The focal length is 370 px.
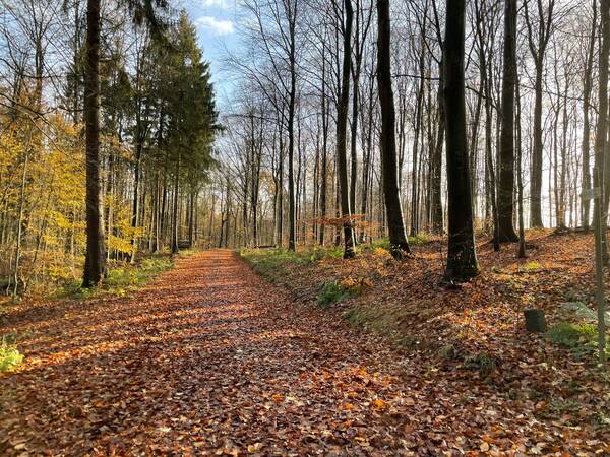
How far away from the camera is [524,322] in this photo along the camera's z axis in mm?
5711

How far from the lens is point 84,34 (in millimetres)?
10008

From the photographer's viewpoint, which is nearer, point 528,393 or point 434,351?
point 528,393

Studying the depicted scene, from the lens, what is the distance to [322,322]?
8164 mm

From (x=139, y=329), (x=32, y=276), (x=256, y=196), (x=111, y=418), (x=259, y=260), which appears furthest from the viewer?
(x=256, y=196)

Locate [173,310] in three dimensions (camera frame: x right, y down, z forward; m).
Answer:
(-3.31, 2.06, 9.23)

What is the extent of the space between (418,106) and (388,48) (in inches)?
393

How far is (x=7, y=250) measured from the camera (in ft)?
40.5

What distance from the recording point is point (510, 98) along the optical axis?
12.0m

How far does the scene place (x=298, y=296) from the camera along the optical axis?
10656 mm

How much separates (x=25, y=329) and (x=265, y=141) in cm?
2631

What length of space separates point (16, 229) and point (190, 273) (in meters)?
6.46

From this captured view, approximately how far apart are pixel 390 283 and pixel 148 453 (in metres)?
6.87

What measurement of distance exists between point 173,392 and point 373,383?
259 cm

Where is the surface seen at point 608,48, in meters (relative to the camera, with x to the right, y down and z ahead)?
(6.84, -4.06, 8.26)

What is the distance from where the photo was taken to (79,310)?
870cm

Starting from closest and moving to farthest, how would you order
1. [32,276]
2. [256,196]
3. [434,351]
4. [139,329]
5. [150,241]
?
[434,351] → [139,329] → [32,276] → [150,241] → [256,196]

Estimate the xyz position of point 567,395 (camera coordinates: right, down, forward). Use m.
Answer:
(2.90, 1.84, 4.04)

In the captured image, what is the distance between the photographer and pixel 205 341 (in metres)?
6.78

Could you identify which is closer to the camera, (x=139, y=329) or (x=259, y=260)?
(x=139, y=329)

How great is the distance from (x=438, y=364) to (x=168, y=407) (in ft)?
12.0

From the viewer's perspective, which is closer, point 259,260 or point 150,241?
point 259,260

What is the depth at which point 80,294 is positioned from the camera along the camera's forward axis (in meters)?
10.0
